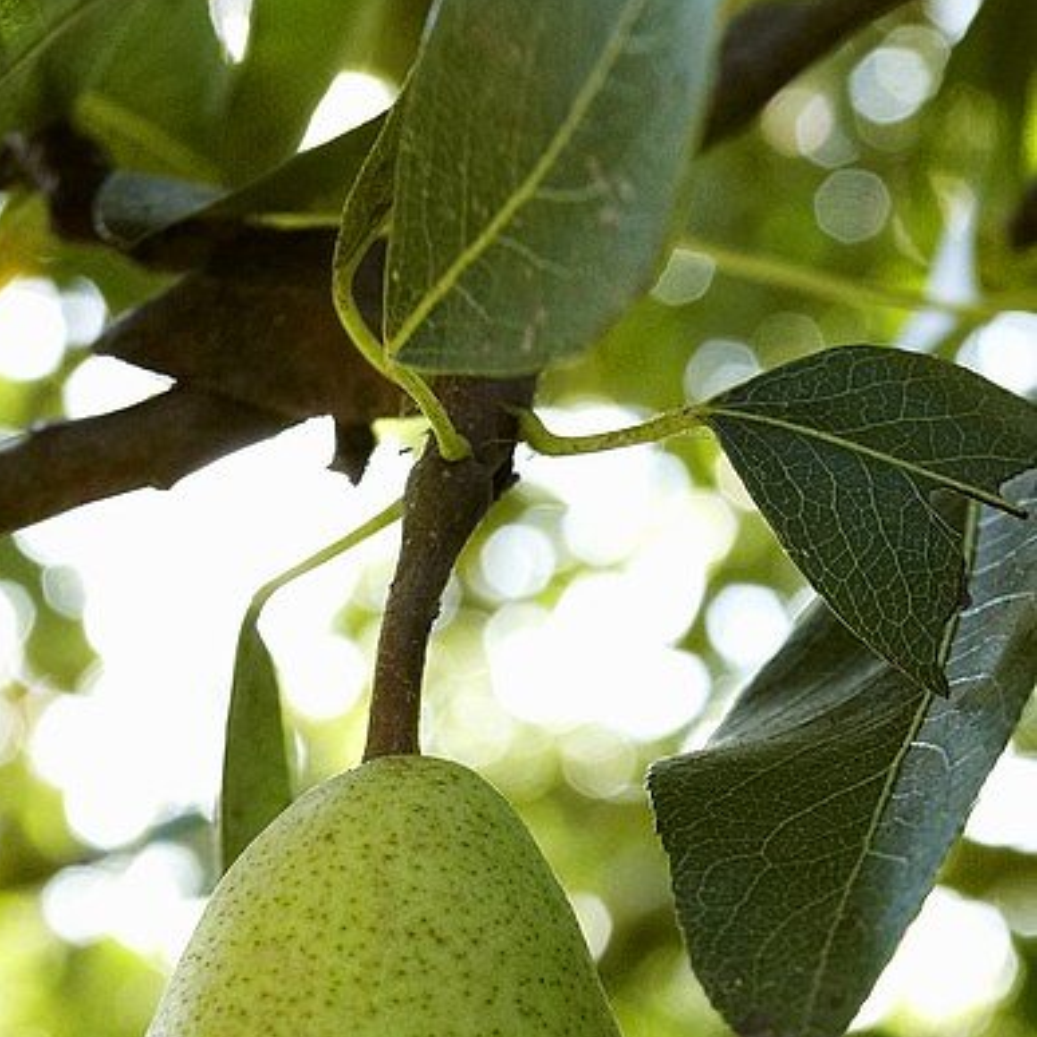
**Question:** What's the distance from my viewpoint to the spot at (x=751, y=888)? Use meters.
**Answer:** 0.333 meters

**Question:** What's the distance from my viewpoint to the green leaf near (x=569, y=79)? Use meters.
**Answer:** 0.275 meters

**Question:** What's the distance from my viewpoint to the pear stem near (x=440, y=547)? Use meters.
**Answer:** 0.353 meters

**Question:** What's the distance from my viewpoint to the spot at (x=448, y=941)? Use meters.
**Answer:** 0.368 meters

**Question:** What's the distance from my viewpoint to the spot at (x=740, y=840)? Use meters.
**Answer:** 0.335 meters

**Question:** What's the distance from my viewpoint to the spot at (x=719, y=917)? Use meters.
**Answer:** 0.330 meters

